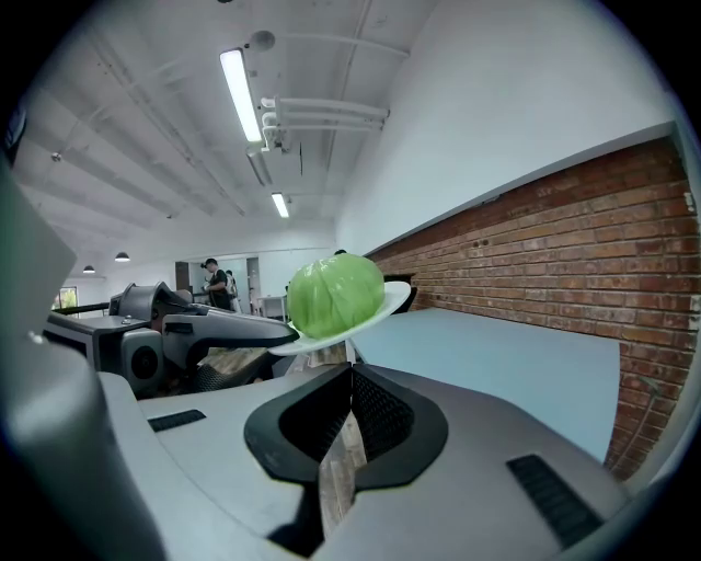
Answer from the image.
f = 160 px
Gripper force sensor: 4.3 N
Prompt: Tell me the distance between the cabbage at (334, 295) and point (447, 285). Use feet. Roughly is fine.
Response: Just about 4 feet.

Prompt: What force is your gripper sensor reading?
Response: 4.3 N

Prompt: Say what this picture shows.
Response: A gripper is in front of a white plate holding a green cabbage, in a room with white walls and a brick section.

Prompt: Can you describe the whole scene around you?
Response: Gray gripper jaws fill the foreground, with a round green cabbage on a white plate just beyond them and another gray robotic part to the left. A pale flat surface runs along a red brick wall on the right. In the background, a person wearing a cap stands in a white room with long ceiling lights.

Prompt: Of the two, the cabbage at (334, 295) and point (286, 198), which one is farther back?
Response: Point (286, 198), I'd say.

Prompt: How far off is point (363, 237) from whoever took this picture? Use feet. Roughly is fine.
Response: 8 feet, roughly.

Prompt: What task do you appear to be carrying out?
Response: I seem to be handling a plate with a cabbage on it.

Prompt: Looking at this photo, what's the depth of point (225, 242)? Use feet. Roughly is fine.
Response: It's 14 feet away.

